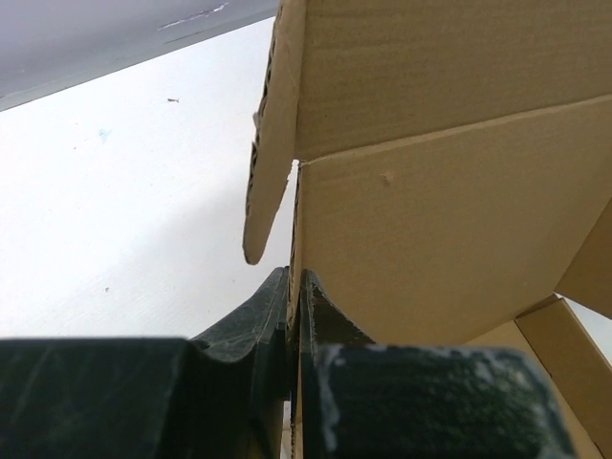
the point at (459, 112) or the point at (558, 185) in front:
The point at (459, 112)
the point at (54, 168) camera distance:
36.0 cm
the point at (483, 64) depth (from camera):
13.1 cm
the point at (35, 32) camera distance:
39.8 cm
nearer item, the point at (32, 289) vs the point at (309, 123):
The point at (309, 123)
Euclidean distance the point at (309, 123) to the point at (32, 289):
30.4 cm
